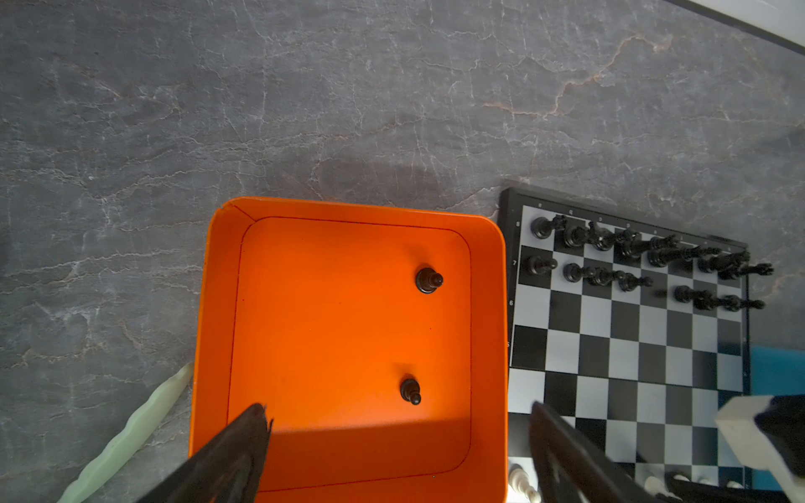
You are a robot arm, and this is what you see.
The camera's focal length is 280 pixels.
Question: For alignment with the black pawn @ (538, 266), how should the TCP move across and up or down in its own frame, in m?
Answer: 0.116 m to the right; 0.024 m down

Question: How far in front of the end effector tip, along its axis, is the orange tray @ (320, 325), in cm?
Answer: Roughly 11.0 cm

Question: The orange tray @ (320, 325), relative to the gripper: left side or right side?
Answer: Left

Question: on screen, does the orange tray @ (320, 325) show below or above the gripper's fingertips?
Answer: Above

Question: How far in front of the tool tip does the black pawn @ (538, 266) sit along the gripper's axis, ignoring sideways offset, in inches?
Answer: Roughly 5.6 in

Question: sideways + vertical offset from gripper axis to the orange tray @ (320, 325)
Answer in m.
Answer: 0.059 m to the left; 0.053 m down

